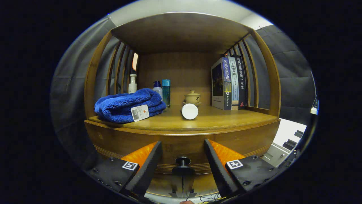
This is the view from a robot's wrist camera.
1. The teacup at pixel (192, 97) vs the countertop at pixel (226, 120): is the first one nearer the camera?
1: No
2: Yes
1: No
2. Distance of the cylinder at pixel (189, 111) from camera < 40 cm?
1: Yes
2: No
1: Yes
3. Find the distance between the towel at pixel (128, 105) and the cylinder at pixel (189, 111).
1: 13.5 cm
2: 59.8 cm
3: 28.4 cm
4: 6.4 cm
1: 13.5 cm
